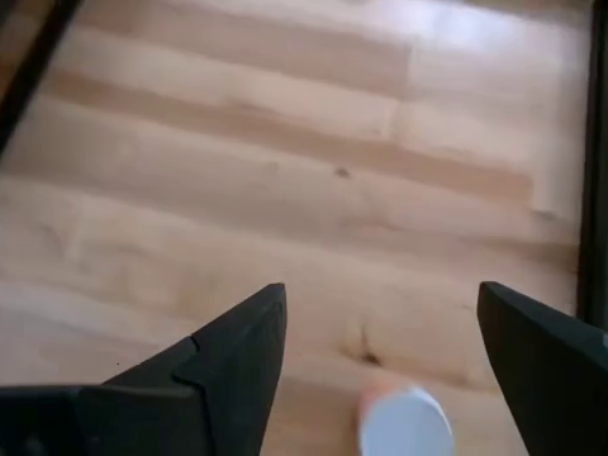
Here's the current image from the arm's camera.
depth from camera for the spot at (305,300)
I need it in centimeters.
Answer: 18.5
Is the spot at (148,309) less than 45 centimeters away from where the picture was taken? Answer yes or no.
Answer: yes
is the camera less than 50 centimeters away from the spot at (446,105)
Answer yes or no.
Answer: yes
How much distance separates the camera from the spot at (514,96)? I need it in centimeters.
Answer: 20.9
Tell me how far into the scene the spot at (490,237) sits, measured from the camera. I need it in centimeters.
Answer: 18.8
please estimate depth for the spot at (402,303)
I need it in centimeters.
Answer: 18.2
